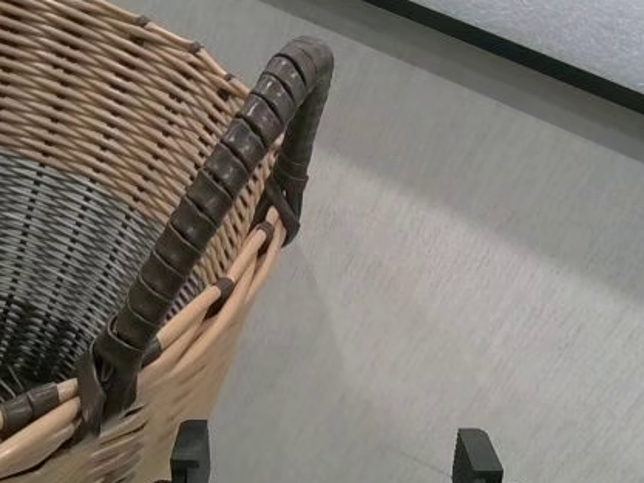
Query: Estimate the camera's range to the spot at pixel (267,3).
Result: It's about 50 cm away.
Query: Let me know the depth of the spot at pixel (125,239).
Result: It's roughly 45 cm from the lens.
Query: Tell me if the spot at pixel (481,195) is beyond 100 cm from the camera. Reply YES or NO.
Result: NO
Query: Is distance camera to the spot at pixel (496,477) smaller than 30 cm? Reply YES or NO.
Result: YES
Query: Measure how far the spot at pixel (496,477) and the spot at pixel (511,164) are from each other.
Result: I get 36 cm.
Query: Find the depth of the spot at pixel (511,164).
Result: 48 cm.
